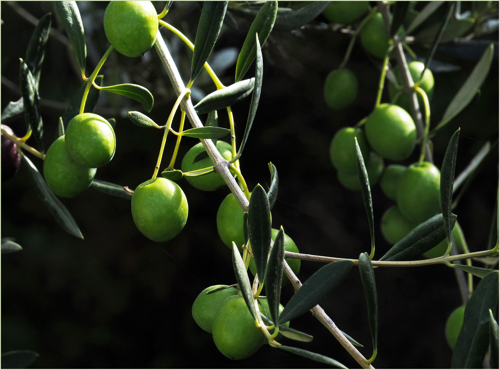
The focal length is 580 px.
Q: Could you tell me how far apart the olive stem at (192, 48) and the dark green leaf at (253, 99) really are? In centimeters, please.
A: Roughly 4.0cm.
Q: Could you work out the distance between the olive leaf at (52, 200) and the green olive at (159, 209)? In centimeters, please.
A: Roughly 8.0cm.
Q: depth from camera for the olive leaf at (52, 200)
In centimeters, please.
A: Roughly 24.7cm.
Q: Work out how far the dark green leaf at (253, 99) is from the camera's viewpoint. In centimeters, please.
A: Roughly 18.7cm.
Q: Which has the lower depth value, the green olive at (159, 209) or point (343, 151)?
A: The green olive at (159, 209).
